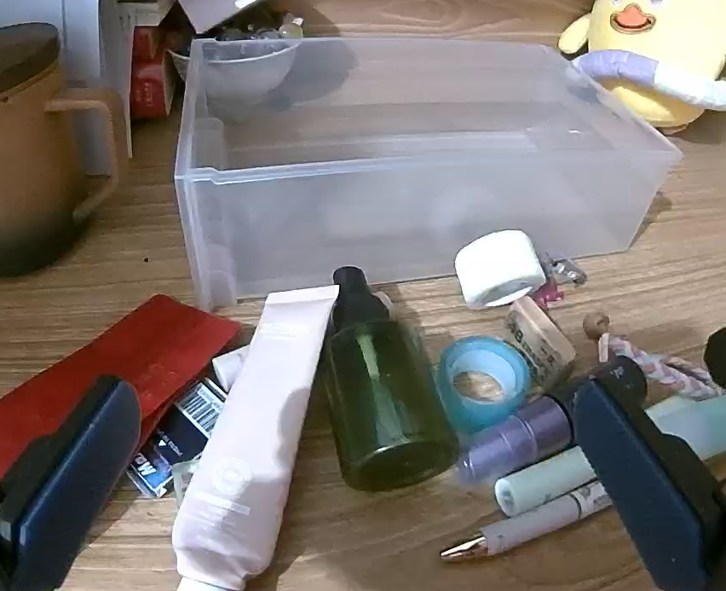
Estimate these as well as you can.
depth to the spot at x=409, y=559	16.7cm
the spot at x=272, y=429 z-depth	17.2cm
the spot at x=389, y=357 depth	18.3cm
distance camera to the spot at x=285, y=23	37.0cm
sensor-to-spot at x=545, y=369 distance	21.4cm
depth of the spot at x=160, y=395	18.8cm
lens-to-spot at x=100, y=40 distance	24.4cm
